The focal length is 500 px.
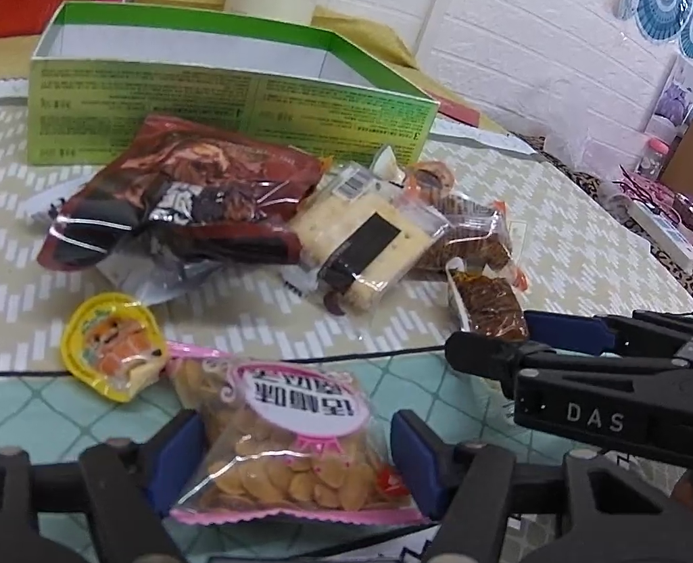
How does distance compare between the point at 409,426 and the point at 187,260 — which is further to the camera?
the point at 187,260

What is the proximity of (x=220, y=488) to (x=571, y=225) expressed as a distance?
1.425 ft

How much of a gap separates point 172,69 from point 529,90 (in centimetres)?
99.2

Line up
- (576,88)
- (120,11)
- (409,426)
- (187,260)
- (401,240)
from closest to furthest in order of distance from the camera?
(409,426) < (187,260) < (401,240) < (120,11) < (576,88)

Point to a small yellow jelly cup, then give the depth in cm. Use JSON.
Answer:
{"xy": [113, 350], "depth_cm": 16.3}

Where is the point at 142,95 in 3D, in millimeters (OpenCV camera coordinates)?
(-117, -110, 264)

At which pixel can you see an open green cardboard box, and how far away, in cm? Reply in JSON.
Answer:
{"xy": [224, 113], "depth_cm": 29.5}

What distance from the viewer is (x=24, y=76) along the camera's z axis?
369mm

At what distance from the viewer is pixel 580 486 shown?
0.079 meters

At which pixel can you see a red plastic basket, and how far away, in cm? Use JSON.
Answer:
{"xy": [11, 5], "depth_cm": 42.4}

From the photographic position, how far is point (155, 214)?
180 millimetres

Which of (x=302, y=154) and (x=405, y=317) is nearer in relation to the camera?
(x=405, y=317)

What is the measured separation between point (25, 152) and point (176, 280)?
177 millimetres

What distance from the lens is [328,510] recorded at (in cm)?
12.6

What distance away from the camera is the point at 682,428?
0.407 feet

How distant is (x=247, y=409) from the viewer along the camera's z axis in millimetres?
133

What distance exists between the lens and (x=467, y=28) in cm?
88.4

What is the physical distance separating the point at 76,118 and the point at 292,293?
0.548 ft

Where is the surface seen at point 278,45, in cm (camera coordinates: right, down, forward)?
(-6.6, -24.4, 47.7)

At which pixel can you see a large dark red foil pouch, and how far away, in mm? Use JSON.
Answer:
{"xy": [184, 194], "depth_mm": 190}

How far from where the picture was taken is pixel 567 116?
991mm
